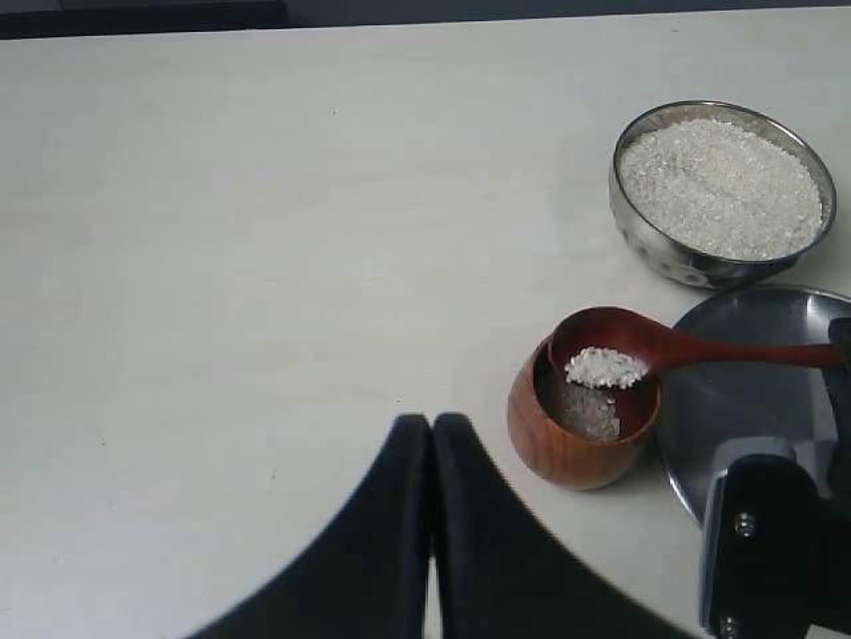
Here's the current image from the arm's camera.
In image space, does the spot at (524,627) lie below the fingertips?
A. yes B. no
A. yes
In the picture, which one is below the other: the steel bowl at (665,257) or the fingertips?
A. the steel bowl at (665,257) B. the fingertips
B. the fingertips
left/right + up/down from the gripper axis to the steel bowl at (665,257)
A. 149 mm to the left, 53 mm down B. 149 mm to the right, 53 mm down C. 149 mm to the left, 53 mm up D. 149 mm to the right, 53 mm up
B. 149 mm to the right, 53 mm down
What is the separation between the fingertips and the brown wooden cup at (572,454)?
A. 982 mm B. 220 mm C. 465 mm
B. 220 mm
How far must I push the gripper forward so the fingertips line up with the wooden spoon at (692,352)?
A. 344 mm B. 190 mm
B. 190 mm
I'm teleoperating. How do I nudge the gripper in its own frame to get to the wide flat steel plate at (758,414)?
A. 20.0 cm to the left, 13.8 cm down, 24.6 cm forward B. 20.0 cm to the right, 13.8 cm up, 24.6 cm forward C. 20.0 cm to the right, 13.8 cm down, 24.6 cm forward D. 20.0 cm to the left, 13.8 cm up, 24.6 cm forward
C. 20.0 cm to the right, 13.8 cm down, 24.6 cm forward
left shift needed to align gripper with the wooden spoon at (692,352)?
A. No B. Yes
A. No
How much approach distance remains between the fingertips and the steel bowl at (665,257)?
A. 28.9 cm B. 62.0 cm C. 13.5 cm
A. 28.9 cm
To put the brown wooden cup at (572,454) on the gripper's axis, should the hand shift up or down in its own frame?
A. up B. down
B. down
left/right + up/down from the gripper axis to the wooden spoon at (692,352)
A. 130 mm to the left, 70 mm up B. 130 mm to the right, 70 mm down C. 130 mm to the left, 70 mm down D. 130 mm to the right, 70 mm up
B. 130 mm to the right, 70 mm down
